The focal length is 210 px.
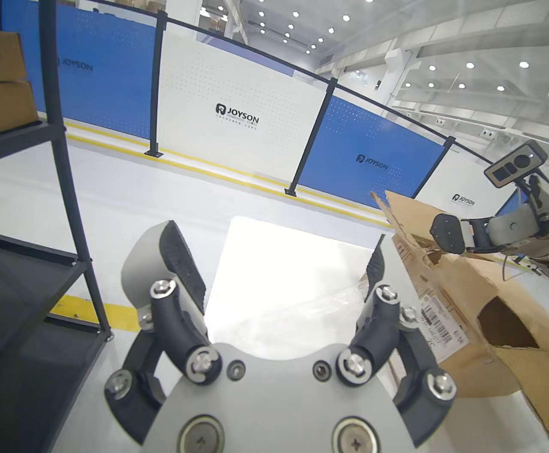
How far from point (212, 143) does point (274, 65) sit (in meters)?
0.939

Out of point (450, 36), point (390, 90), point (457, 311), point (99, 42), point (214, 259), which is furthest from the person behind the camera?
point (390, 90)

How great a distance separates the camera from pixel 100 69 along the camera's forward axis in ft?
5.380

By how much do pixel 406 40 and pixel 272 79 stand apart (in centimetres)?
570.2

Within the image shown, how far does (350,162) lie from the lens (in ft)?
7.439

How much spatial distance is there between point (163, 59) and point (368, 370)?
7.858ft

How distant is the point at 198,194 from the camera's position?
67.45 inches

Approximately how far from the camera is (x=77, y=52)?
5.069 ft

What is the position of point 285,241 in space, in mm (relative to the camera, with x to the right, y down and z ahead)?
(18, 38, 535)

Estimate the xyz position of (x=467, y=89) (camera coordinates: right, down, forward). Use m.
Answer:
(4.972, -3.643, 4.910)

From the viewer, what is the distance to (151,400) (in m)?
0.060

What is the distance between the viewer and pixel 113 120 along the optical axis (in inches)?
74.37

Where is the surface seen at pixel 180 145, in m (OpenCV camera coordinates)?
(-1.024, -0.844, 2.088)

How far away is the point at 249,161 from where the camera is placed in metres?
2.220

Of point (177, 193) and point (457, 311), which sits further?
point (177, 193)

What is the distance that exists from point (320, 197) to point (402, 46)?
5.678 meters

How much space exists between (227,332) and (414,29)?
7.450 metres

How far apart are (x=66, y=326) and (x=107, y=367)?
20.5 centimetres

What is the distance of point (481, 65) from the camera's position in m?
4.157

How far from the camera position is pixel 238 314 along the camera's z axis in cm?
32.7

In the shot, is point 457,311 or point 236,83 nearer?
point 457,311

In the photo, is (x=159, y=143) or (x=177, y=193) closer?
(x=177, y=193)

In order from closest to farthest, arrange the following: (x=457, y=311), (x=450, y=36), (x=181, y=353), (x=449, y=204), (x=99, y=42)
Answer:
1. (x=181, y=353)
2. (x=457, y=311)
3. (x=99, y=42)
4. (x=449, y=204)
5. (x=450, y=36)
